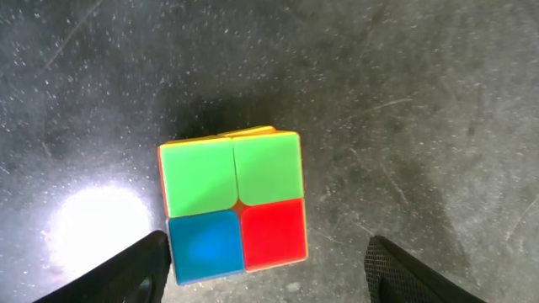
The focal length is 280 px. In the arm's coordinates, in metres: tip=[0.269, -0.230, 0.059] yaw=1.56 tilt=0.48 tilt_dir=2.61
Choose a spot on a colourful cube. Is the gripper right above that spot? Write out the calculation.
Colourful cube: at (232, 202)
Where the gripper would land: (268, 238)
Offset right in the picture ≈ -0.013 m
Offset up in the picture ≈ 0.014 m
Picture right, in the arm's axes = (cos(yaw), sin(yaw)) = (cos(1.56), sin(1.56)) = (0.011, 1.000)
Picture up, in the arm's axes = (-sin(yaw), cos(yaw)) = (-1.000, 0.011)
Move = offset right * picture right + offset up * picture up = -0.013 * (0.011, 1.000) + 0.014 * (-1.000, 0.011) = (-0.014, -0.013) m
Target = tip + move = (0.269, -0.230) + (-0.014, -0.013) = (0.255, -0.243) m
Length of the move = sqrt((-0.014)^2 + (-0.013)^2) = 0.019 m
Lined up (within 0.02 m)? 0.019 < 0.02, so yes
